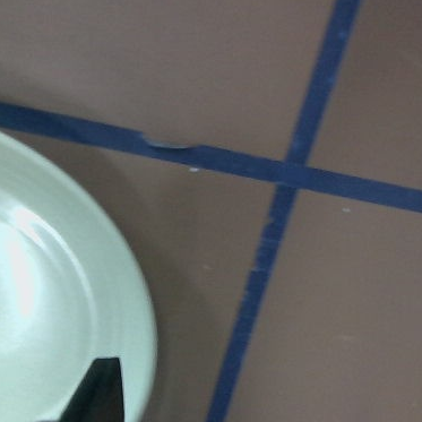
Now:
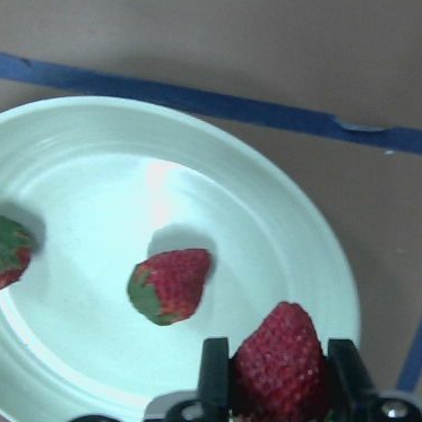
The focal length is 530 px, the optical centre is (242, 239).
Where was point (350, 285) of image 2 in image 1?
[149, 301]
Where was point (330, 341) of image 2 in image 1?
moved
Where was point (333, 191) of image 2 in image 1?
[136, 209]
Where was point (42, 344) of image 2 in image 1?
out of view
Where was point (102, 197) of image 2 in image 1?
out of view
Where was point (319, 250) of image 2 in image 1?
[118, 266]
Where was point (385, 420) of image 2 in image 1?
on the gripper
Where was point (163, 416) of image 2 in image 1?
on the gripper
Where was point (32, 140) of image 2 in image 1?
out of view
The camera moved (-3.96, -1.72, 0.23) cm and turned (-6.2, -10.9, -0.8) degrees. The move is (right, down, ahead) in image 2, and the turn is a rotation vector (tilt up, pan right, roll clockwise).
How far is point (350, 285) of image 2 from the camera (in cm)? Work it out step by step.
In image 1: (149, 301)
Lens distortion: small
Corrected for the turn = (149, 301) rotated by (6.2, 10.9, 0.8) degrees = (251, 242)
Shift in x = 251 - 350 = -99 px
Pixels from centre = 251 - 242 = 9 px
Depth = (focal length * move right - pixels from centre * move ahead) / shift = (530 * (-3.96) - 9 * 0.23) / (-99) = (-2098.8 - 2.07) / (-99) = -2100.87 / (-99) = 21.2 cm
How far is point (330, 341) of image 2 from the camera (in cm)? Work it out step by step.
In image 1: it moved, so can't triangulate
Depth ~ 15.1 cm
